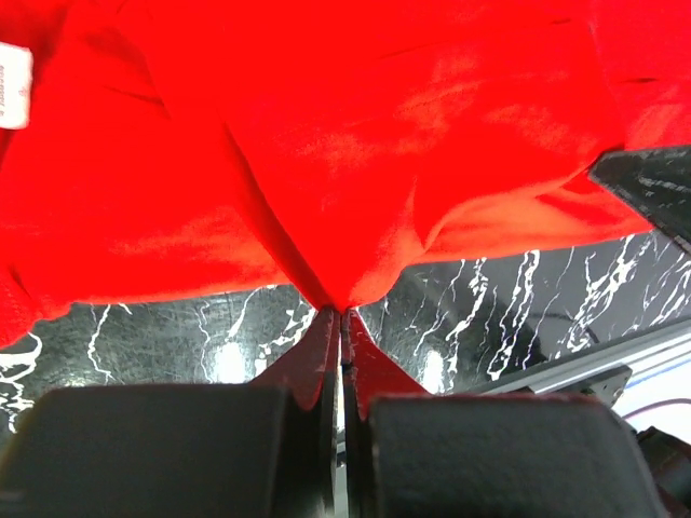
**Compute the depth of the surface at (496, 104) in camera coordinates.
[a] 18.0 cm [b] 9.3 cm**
a

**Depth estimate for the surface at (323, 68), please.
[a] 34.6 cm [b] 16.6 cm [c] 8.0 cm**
b

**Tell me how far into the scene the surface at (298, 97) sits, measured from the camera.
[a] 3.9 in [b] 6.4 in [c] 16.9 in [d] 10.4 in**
b

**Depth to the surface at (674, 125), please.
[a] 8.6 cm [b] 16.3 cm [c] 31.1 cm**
c

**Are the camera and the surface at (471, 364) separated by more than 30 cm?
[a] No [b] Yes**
b

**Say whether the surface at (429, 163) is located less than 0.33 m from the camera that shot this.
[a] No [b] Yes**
b

